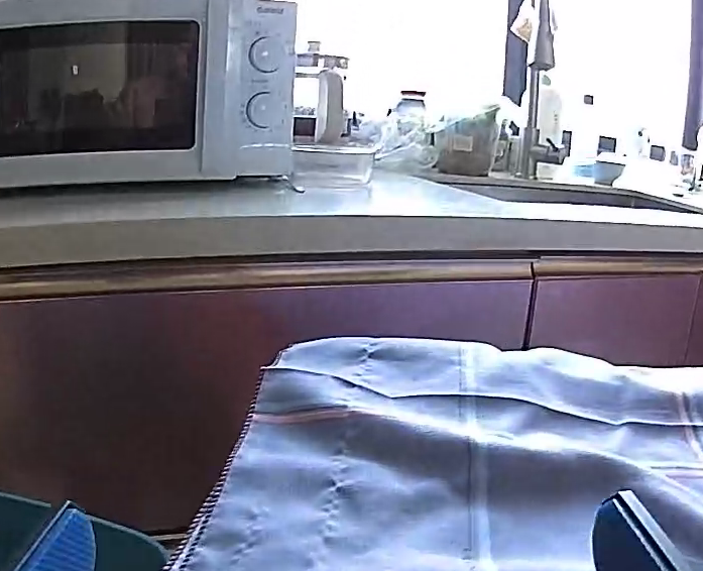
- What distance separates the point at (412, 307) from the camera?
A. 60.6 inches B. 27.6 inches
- B
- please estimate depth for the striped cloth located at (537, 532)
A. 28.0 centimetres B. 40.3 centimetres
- A
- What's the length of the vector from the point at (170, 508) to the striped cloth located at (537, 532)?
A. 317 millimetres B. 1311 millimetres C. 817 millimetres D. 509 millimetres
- D
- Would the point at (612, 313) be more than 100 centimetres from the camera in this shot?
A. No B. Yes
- A
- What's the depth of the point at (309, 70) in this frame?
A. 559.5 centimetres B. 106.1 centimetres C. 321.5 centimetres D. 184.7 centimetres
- B
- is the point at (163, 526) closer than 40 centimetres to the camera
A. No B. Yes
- A
